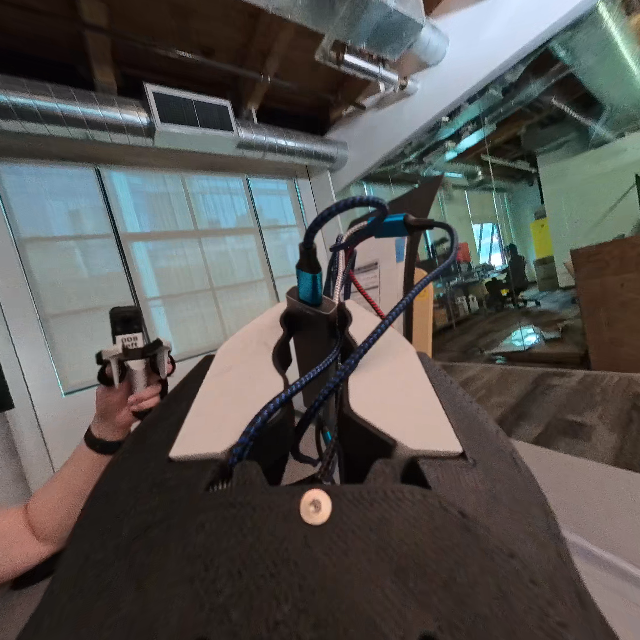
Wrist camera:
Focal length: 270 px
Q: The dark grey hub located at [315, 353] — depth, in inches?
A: 5.0 inches.
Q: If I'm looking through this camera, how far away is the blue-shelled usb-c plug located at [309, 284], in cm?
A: 11.2 centimetres.
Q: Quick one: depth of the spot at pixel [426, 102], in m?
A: 2.505 metres.
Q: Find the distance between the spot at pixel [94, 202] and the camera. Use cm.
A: 259.3 centimetres.
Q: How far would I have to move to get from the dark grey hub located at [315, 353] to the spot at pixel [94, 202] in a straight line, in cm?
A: 348.2 centimetres.
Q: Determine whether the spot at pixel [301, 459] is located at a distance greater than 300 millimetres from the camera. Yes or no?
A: No.
